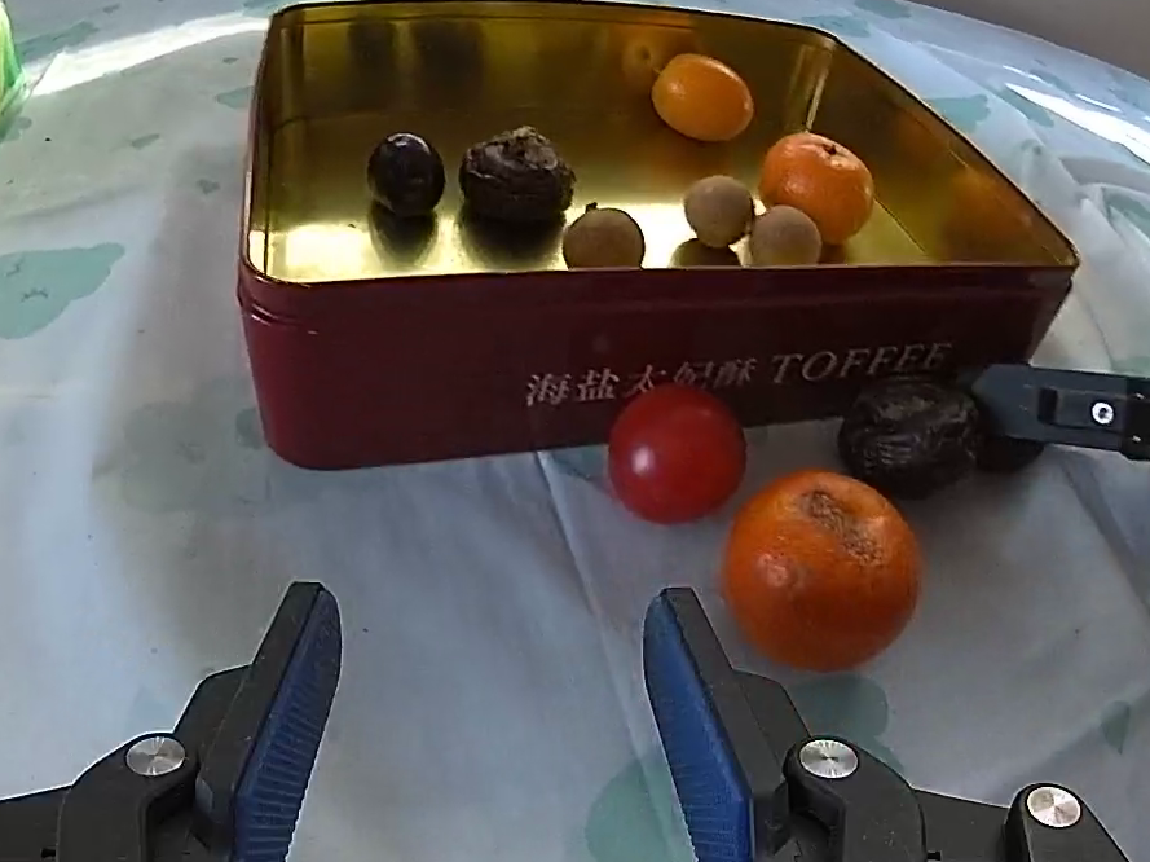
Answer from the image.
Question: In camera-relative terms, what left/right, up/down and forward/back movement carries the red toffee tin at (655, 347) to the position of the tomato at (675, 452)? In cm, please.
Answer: right: 0.2cm, down: 2.2cm, back: 1.0cm

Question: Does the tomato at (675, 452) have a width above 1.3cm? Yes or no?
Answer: yes

